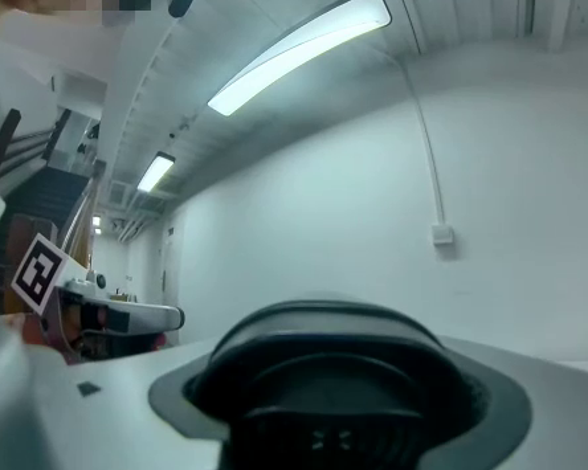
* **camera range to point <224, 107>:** 1255 mm.
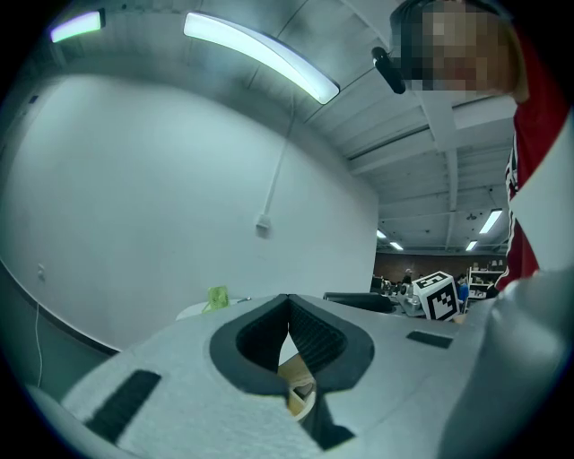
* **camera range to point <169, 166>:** 690 mm.
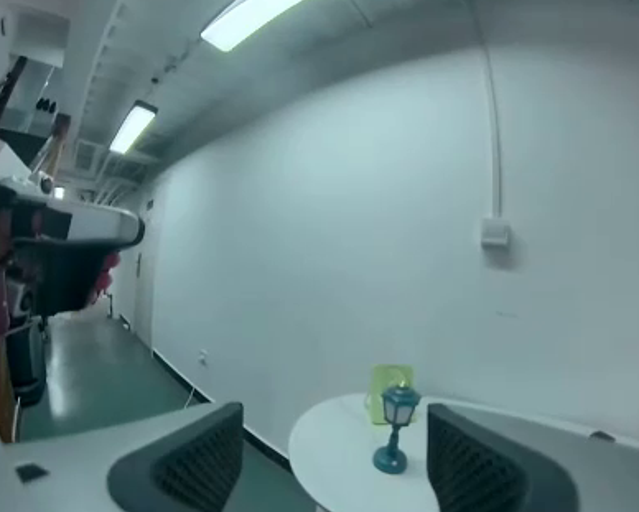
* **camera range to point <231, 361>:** 1512 mm.
